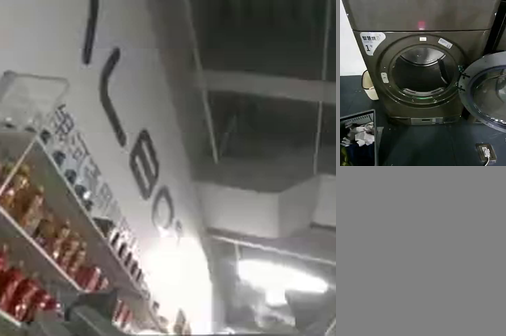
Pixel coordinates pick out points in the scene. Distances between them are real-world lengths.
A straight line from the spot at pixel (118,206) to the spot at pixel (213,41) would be 6.1 feet long.
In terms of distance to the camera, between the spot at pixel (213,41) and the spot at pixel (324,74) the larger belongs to the spot at pixel (213,41).
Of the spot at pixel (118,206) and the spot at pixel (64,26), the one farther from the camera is the spot at pixel (118,206).
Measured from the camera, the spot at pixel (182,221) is 16.8 feet away.
